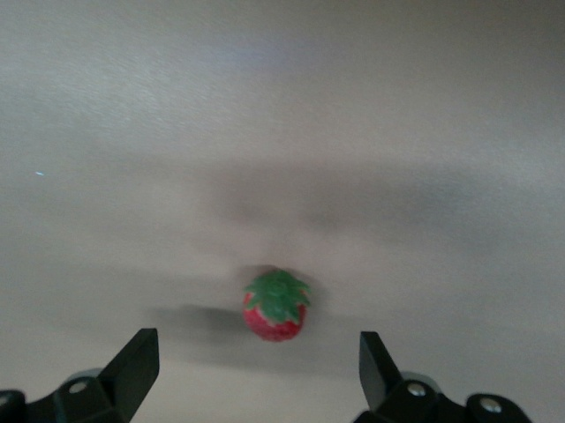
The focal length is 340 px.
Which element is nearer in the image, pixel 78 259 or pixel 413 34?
pixel 413 34

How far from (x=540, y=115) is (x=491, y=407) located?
0.131 meters

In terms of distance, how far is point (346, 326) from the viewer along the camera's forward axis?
17.9cm

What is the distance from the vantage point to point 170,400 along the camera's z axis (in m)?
0.189

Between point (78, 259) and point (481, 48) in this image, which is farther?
point (78, 259)

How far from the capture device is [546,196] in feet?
0.540

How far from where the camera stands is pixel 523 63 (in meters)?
0.149

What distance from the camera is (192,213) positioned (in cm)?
16.6

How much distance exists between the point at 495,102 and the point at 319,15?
0.290 ft

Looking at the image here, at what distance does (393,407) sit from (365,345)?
4.0 centimetres

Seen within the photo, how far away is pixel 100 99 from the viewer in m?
0.154

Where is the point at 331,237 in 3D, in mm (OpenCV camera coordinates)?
(23, 12, 169)

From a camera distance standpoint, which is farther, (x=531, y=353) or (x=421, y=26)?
(x=531, y=353)

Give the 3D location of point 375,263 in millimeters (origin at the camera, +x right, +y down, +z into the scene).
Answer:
(46, 25, 172)

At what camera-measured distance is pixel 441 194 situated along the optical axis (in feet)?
0.537

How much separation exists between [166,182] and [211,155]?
1.01 inches

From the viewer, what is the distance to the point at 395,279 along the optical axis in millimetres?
174

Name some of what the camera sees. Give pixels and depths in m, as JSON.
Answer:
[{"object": "berry", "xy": [276, 306], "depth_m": 0.151}]
